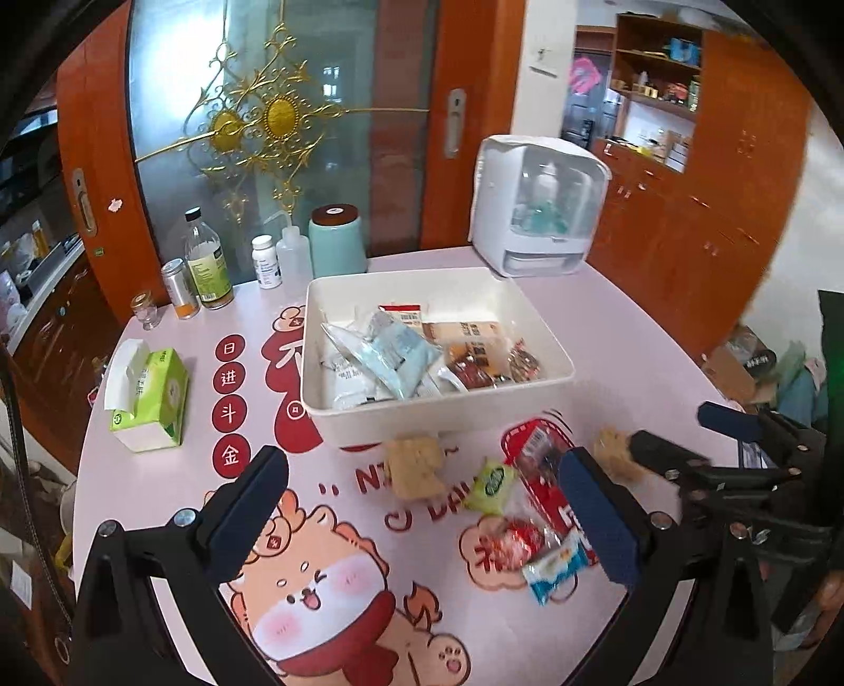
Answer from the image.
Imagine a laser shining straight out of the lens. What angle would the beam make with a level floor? about 43°
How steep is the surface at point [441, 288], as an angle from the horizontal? about 87°
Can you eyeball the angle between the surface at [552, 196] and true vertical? about 16°
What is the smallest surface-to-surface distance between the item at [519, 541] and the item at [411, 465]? about 0.066 m
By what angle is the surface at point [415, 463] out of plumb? about 82°
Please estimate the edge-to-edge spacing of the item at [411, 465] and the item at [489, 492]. about 0.025 m
